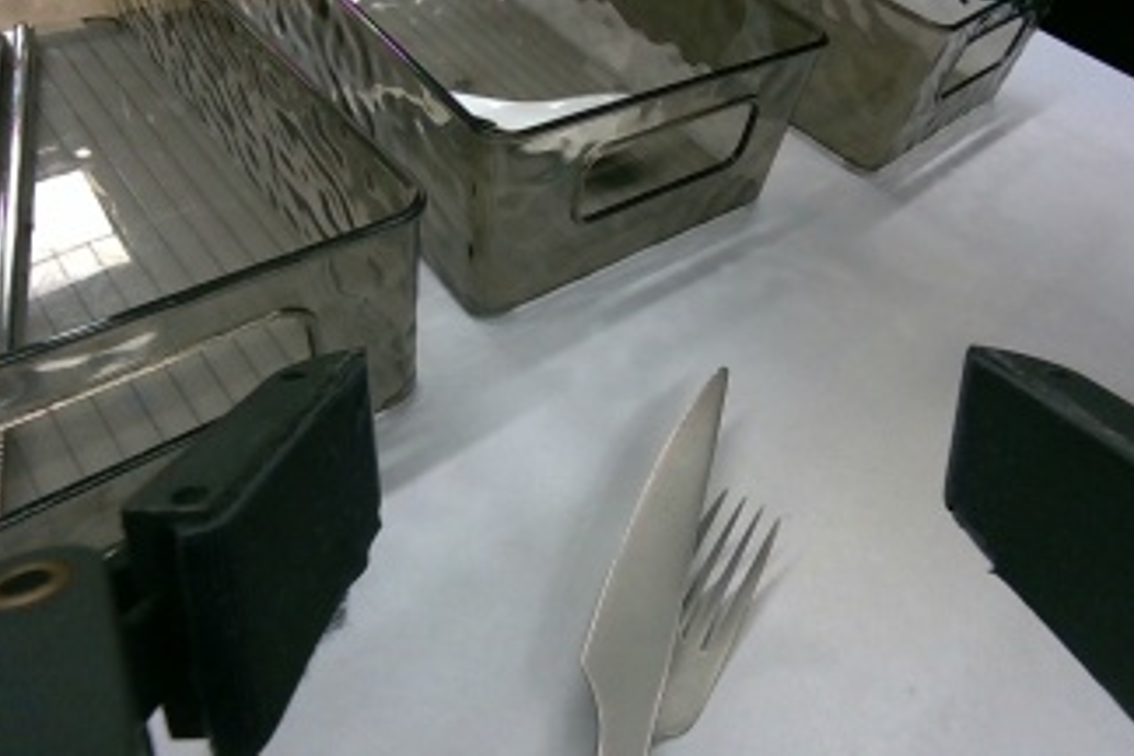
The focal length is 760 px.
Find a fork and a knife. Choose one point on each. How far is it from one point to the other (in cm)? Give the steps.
Fork: at (722, 593), depth ≈ 21.2 cm
Knife: at (635, 624), depth ≈ 18.4 cm
Gap across the image ≈ 2.6 cm
Depth gap = 21.2 − 18.4 = 2.8 cm
Straight-line distance = √(gap across the image² + depth gap²) = √(2.6² + 2.8²) = 3.8 cm
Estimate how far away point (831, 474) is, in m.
0.245
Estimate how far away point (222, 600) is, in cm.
6.3
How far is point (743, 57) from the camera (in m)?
0.313
